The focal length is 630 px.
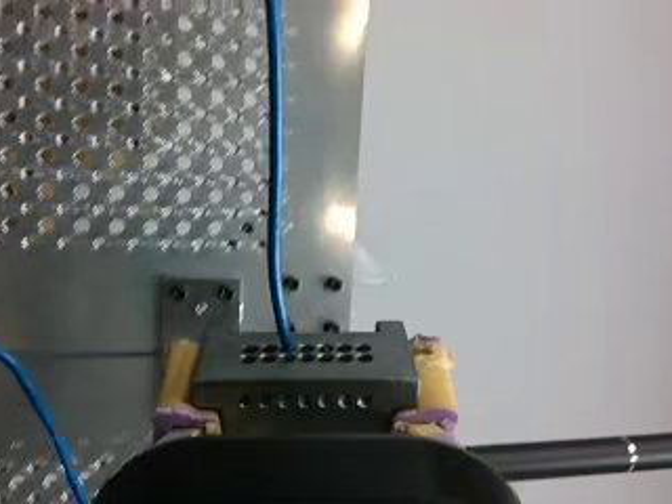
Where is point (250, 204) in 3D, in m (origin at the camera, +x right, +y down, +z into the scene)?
(-0.054, -0.030, 0.401)

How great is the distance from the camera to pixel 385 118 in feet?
3.40

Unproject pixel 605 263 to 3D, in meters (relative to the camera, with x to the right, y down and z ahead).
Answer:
(0.507, 0.022, 1.225)

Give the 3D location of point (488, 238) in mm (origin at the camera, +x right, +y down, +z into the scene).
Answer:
(267, -24, 1130)

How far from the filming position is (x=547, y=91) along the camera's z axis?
1104mm

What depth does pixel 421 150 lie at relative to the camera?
1.06 metres

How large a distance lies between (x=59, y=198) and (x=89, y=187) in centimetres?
1.8

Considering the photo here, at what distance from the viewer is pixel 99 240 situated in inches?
14.95

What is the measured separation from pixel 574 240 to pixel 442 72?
40.7 centimetres

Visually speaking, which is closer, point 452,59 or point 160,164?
point 160,164

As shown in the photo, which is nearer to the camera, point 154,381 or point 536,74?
point 154,381

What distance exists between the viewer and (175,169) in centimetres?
38.7

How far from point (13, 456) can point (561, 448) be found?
16.28 inches

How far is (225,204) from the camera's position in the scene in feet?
1.30

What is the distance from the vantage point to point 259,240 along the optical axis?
40.6cm

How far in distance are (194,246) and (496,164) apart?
0.81m

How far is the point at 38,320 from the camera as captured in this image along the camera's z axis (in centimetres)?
37.6

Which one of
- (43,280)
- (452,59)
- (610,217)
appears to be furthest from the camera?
(610,217)

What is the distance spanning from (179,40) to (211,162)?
0.07m

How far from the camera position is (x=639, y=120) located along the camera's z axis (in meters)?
1.22

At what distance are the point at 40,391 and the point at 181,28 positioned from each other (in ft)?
0.78

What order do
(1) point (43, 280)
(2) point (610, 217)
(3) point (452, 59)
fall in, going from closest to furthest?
(1) point (43, 280)
(3) point (452, 59)
(2) point (610, 217)
